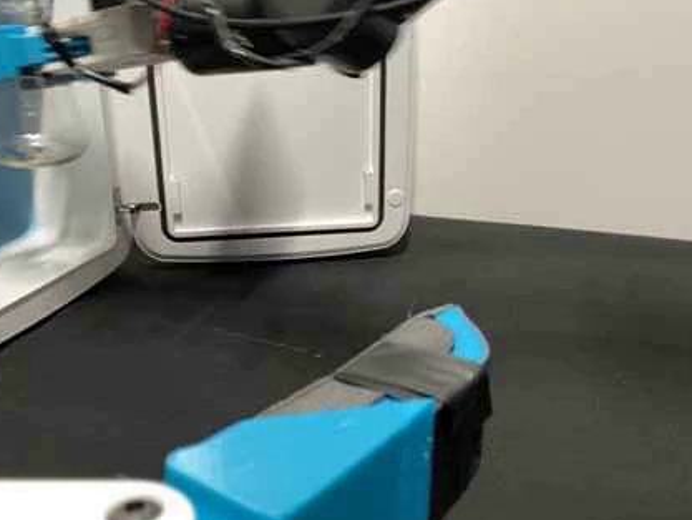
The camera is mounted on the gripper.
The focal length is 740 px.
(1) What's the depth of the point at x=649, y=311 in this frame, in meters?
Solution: 0.613
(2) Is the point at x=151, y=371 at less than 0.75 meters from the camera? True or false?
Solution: true
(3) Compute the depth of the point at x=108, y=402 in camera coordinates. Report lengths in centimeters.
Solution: 47.2
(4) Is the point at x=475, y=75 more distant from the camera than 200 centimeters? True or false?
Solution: false
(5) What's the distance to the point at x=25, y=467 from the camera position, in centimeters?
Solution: 41.0
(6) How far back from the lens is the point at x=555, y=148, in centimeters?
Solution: 78.8
